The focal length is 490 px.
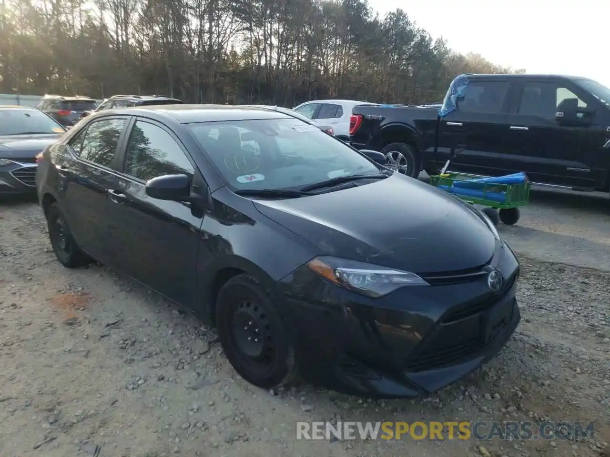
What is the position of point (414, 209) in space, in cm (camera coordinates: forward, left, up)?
(302, -68, 12)

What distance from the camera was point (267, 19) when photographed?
3788 centimetres

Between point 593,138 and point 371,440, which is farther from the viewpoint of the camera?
point 593,138

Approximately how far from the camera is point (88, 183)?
13.5 feet

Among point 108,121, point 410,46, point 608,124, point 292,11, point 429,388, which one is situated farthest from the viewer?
point 410,46

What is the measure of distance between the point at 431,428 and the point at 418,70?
52320mm

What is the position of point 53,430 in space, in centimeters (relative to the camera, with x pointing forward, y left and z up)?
(260, 134, -108)

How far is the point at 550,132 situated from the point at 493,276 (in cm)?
573

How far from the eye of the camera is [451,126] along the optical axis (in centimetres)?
825

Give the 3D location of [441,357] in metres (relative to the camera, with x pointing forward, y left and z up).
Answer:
(2.48, -0.69, -0.66)

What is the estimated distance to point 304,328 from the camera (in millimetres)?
2480

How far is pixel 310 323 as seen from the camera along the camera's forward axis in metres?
2.46

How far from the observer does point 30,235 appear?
5.99m

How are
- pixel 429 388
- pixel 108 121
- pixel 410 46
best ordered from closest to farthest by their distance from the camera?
pixel 429 388, pixel 108 121, pixel 410 46

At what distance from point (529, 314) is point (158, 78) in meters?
36.8

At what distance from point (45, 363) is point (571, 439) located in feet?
10.4

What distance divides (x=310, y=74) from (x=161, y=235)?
41.2 meters

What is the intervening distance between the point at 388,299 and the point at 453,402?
0.90 m

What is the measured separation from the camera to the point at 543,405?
9.02 ft

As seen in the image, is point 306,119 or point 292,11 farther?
point 292,11

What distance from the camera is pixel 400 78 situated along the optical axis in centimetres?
4966

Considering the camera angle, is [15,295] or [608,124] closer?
[15,295]

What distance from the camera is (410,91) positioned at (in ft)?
167
